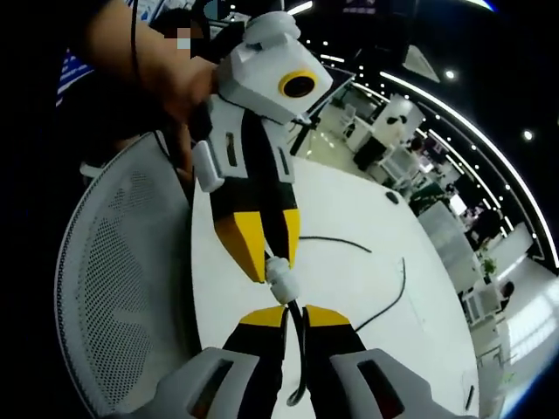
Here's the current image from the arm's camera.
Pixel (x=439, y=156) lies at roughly 262.1 cm from the camera.
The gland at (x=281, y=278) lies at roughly 11.3 cm from the camera.
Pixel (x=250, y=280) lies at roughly 30.1 cm from the camera.
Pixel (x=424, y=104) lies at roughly 354.1 cm from the camera.
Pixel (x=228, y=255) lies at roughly 31.3 cm from the camera.
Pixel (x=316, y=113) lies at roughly 67.3 cm from the camera.
